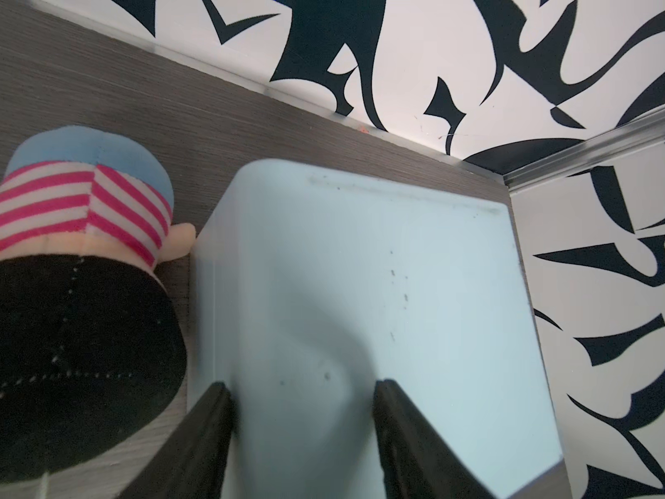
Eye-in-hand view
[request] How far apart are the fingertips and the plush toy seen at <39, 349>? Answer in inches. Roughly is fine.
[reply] Roughly 4 in
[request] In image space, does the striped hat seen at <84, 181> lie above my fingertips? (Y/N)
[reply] Y
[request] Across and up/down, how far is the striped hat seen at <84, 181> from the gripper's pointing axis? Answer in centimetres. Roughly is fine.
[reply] Left by 11 cm, up by 5 cm
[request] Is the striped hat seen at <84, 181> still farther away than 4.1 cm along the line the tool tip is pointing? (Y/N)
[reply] Y
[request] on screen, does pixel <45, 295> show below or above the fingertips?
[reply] Above
